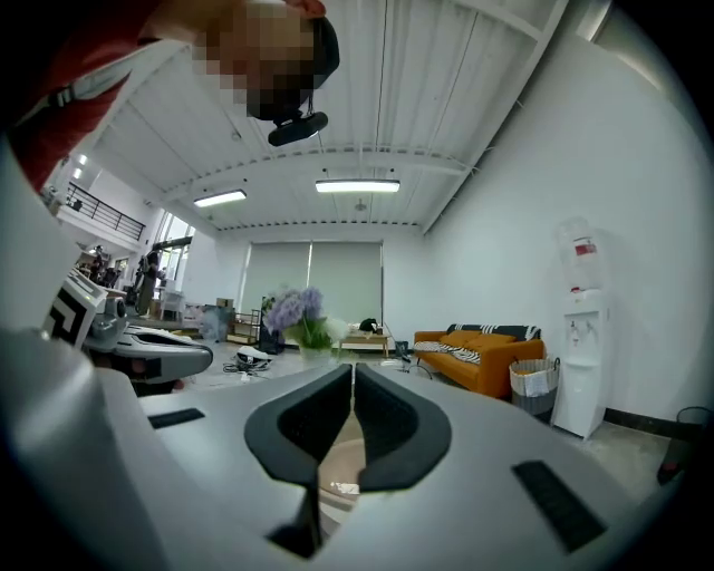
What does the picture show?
It shows a gripper's wide-angle view of a spacious indoor room with flowers, furniture and a person leaning in from above.
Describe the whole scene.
A fisheye view from a gripper shows a bright, white-walled room with a high ceiling and lit ceiling lights. Purple and white flowers stand beyond the dark gripper fingers, with an orange sofa, a basket and a water dispenser to the right. A person with a blurred face leans in at the top, and various equipment is on the left.
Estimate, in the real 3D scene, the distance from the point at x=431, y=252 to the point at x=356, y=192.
around 1.97m
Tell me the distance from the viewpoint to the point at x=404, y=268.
around 3.52m
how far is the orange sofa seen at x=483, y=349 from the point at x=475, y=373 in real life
around 0.21m
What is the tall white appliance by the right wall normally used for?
It is used for dispensing drinking water.
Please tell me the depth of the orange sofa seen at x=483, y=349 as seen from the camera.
around 0.99m
